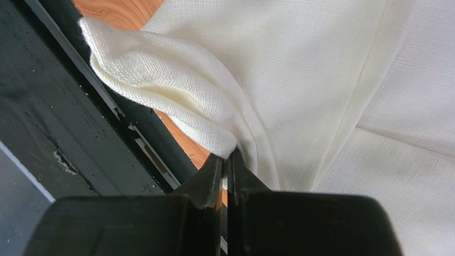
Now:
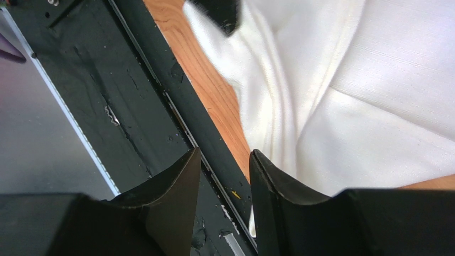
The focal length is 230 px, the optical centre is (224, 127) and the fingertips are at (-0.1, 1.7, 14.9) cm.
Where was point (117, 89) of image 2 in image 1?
[64, 127]
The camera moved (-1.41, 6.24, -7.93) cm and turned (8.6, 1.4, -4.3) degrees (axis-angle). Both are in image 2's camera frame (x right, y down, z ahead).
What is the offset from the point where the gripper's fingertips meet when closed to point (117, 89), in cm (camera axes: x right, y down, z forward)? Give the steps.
Match in image 1: (64, 127)
Lens distortion: small
Without the rotation = (64, 127) rotated by (-8.6, -1.4, 4.3) degrees = (53, 149)
Shift in x = 53 - 117 = -64 px
Pixels from centre = 53 - 224 = -171 px
Depth = (focal length × move right - pixels from centre × move ahead) / shift = (230 × (-1.41) - (-171) × (-7.93)) / (-64) = (-324.3 - 1356.03) / (-64) = -1680.33 / (-64) = 26.3 cm
Right of the camera = (x - centre x) × depth / focal length = (117 - 224) × 26.3 / 230 = -12.2 cm
Down from the camera = (y - centre y) × depth / focal length = (89 - 127) × 26.3 / 230 = -4.3 cm
From the fingertips = (right, down, depth) - fingertips = (-12.2, -4.3, 26.3) - (-0.1, 1.7, 14.9) = (-12.1, -6.0, 11.4) cm
If I closed now, would that point be between the fingertips? no
